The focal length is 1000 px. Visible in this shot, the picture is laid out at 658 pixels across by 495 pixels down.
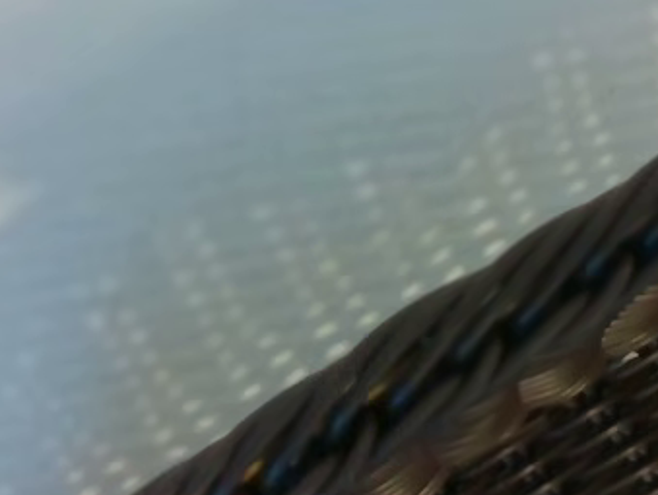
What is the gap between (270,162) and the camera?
9.52 inches

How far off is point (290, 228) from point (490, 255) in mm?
49

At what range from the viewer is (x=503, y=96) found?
24.2 cm

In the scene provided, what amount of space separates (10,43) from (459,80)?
10.3 cm

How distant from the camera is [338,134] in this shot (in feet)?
0.79

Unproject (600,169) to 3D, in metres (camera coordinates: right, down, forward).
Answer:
(0.067, -0.019, 0.244)

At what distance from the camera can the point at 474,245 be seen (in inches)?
9.62

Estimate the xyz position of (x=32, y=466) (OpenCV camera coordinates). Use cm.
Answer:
(-6.9, 5.2, 24.4)

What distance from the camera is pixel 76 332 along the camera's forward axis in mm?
242

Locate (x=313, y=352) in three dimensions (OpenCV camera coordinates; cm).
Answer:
(-0.4, 2.5, 24.4)

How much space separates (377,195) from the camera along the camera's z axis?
0.24m

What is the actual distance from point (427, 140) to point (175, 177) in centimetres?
6.0

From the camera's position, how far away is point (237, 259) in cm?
24.3

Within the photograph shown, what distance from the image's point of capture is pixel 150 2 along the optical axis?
0.24m

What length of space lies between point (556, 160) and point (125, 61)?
104 millimetres

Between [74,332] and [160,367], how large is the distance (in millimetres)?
21

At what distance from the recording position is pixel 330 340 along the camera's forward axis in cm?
24.4

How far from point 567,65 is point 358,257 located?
0.07 meters
